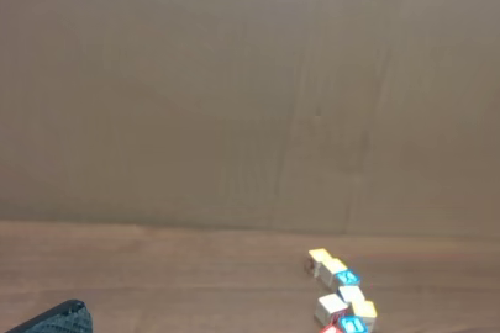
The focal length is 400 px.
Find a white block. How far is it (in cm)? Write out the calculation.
Location: (331, 307)
Opposite edges: (316, 318), (341, 300)
Apparent size = sqrt((341 - 316)**2 + (318 - 300)**2) = 31 px
Real size ~ 4.2 cm
Depth = focal length * real size / apparent size = 400 * 4.2 / 31 = 54.2 cm
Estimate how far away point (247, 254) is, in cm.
66.5
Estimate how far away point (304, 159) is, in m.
0.707
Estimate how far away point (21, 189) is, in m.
0.639
